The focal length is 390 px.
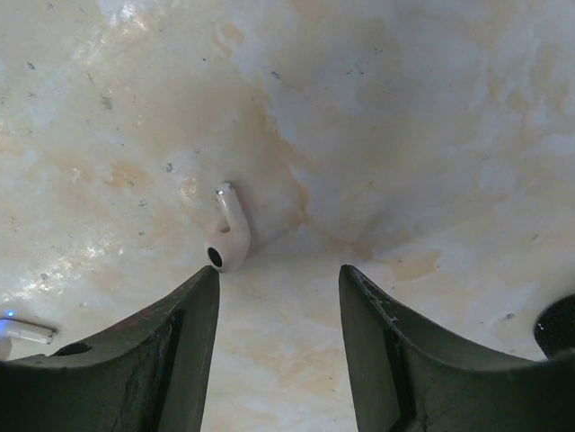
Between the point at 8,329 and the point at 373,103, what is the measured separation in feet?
0.580

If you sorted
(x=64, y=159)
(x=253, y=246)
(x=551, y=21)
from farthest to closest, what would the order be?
(x=253, y=246), (x=64, y=159), (x=551, y=21)

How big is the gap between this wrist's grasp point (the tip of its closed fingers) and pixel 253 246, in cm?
1.4

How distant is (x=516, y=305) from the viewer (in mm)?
169

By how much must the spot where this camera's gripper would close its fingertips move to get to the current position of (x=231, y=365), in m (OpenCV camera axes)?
(-0.024, 0.051, 0.040)

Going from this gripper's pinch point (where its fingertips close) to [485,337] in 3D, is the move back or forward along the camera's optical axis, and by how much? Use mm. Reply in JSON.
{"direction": "forward", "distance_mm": 32}

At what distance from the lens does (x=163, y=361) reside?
78 millimetres

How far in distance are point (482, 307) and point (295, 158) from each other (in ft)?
0.358

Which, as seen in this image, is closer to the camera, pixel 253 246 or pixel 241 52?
pixel 241 52

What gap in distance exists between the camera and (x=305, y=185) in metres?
0.136

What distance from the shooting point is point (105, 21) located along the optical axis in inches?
4.21

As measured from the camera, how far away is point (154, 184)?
0.442 feet

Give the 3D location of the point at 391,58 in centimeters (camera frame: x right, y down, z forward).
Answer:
(3.0, -4.6, 11.3)

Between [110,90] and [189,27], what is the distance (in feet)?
0.103

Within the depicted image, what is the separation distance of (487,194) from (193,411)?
0.119m

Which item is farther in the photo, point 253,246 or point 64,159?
point 253,246

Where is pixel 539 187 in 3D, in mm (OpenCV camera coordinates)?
(90, -10, 137)

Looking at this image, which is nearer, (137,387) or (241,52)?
(137,387)

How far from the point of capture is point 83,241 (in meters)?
0.147

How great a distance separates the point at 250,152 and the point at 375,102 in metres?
0.043

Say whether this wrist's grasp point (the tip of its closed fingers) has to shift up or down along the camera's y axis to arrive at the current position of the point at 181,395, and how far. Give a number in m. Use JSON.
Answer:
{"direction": "down", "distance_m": 0.022}

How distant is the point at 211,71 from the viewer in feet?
0.376

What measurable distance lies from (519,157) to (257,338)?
0.129 meters

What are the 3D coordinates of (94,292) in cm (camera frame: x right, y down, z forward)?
(-8.0, 3.2, 16.1)

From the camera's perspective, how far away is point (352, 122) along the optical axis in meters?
0.124

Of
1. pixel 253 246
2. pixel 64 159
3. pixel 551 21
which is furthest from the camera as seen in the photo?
pixel 253 246

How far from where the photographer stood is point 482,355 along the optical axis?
0.221ft
